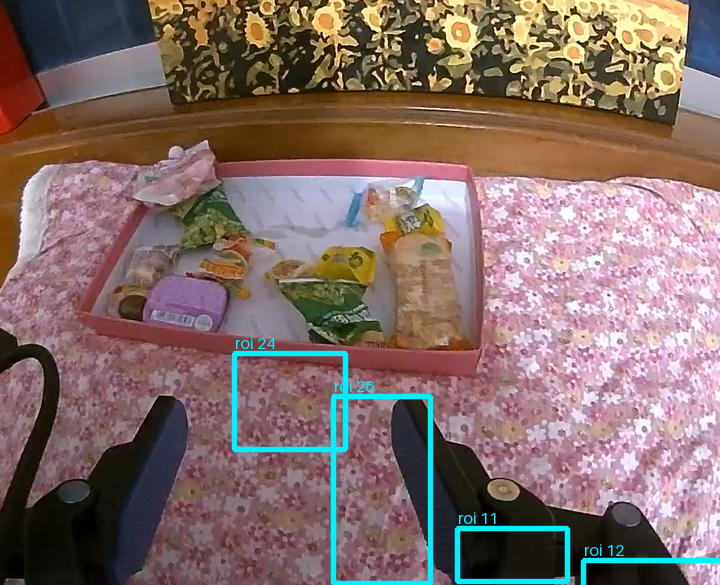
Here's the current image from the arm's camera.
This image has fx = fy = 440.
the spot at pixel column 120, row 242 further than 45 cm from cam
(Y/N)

N.

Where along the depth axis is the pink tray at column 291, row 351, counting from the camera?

Approx. 26.2 cm.

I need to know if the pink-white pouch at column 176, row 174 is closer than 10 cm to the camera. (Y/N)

N.

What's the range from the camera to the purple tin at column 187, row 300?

Approx. 29.0 cm.

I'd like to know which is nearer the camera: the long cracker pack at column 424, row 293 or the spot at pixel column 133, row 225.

The long cracker pack at column 424, row 293.

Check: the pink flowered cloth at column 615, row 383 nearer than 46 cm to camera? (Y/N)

Y.

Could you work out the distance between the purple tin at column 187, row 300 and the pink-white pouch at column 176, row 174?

Approx. 10.3 cm.

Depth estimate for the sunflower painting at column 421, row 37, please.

Approx. 32.2 cm.

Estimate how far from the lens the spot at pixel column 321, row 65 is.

Approx. 34.8 cm.

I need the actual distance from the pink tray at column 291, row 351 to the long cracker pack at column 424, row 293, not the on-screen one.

Approx. 9.1 cm.

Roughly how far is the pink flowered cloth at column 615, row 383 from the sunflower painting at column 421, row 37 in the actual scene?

Approx. 29.8 cm.

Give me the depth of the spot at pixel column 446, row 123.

Approx. 34.1 cm.

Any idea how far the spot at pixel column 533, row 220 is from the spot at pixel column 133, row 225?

Approx. 33.5 cm.

